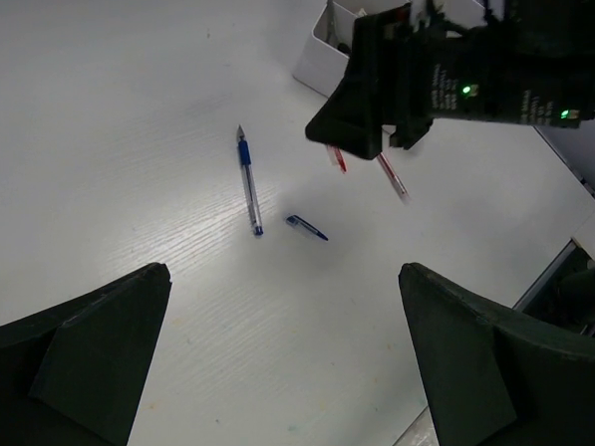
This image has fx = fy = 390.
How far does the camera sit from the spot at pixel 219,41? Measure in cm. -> 50
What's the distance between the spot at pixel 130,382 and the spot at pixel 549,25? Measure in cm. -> 24
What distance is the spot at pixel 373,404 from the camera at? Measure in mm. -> 375
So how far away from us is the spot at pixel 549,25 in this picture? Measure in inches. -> 8
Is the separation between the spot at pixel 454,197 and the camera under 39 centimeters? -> no
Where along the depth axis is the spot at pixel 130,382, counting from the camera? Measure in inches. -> 5
